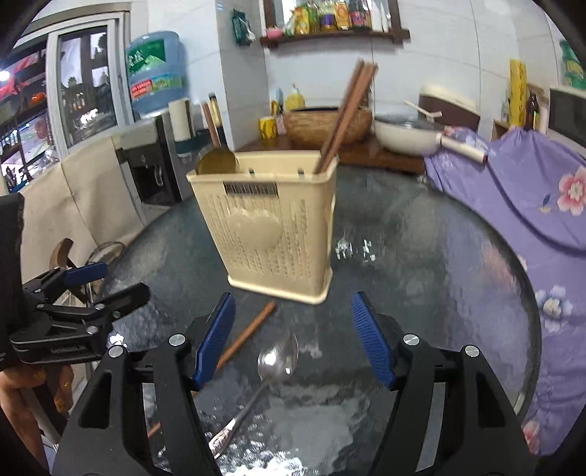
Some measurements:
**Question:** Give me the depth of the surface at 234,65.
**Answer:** 31.4 in

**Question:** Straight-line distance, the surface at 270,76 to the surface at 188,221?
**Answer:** 41.8 in

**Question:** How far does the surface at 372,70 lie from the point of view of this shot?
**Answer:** 6.6 in

